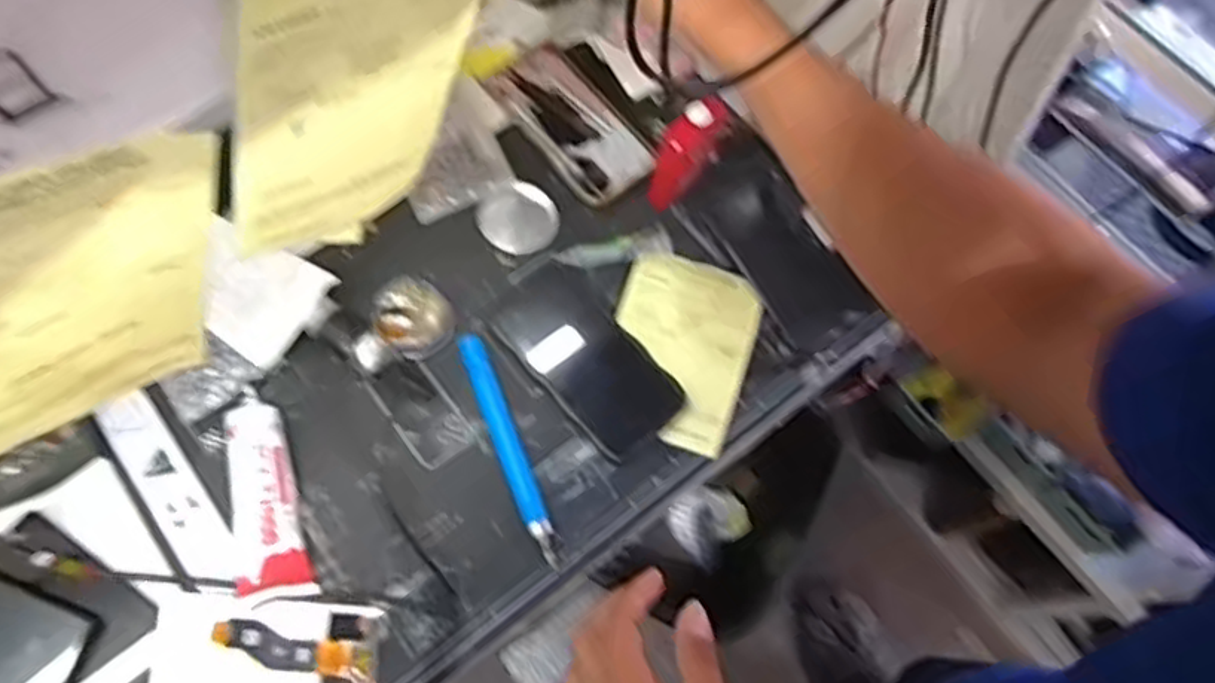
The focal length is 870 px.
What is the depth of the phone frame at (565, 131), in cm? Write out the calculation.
Opposite edges: (530, 52), (642, 187)
Physical size across the view ≈ 15.6 cm
Apparent size = √((642 − 530)² + (187 − 52)²) = 175 px
Distance = focal length × physical size / apparent size = 870 × 15.6 / 175 = 77.6 cm
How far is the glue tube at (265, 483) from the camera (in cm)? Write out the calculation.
Opposite edges: (257, 395), (273, 595)
Physical size across the view ≈ 14.9 cm
Apparent size = √((273 − 257)² + (595 − 395)²) = 201 px
Distance = focal length × physical size / apparent size = 870 × 14.9 / 201 = 64.5 cm
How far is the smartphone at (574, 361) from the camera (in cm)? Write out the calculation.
Opposite edges: (534, 270), (667, 425)
Physical size across the view ≈ 16.3 cm
Apparent size = √((667 − 534)² + (425 − 270)²) = 204 px
Distance = focal length × physical size / apparent size = 870 × 16.3 / 204 = 69.5 cm
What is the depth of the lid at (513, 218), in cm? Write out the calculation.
Opposite edges: (475, 218), (560, 218)
Physical size across the view ≈ 7.3 cm
Apparent size = 560 − 475 = 85 px
Distance = focal length × physical size / apparent size = 870 × 7.3 / 85 = 74.7 cm
